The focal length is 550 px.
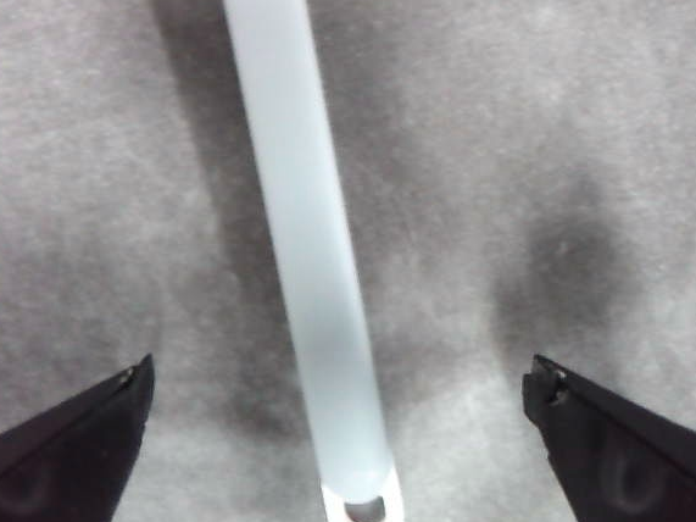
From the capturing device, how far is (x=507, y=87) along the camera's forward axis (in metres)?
0.156

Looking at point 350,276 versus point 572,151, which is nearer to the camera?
point 350,276

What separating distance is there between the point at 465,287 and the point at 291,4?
83mm

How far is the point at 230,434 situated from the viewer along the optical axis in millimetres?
142

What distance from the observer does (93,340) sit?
0.141m

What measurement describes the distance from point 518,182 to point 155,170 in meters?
0.098

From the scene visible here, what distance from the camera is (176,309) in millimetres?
144

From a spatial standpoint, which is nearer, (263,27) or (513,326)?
(263,27)

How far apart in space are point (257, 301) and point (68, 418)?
56 millimetres

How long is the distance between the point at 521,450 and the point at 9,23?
17.7cm

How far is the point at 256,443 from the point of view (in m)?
0.143

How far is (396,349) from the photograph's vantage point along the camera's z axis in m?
0.148

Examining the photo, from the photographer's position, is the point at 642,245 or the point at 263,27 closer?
the point at 263,27

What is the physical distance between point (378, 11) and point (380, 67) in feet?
0.052

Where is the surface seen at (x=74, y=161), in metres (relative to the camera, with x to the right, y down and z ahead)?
(-0.071, -0.026, 0.145)

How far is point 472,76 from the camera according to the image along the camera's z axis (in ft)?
0.511

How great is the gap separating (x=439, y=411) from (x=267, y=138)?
3.27 inches

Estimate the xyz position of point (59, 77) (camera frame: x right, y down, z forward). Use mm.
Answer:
(-76, -48, 146)

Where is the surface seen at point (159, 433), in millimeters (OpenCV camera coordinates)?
(-48, 44, 141)

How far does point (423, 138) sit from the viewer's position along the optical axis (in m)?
0.153

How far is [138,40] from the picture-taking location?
14.8cm
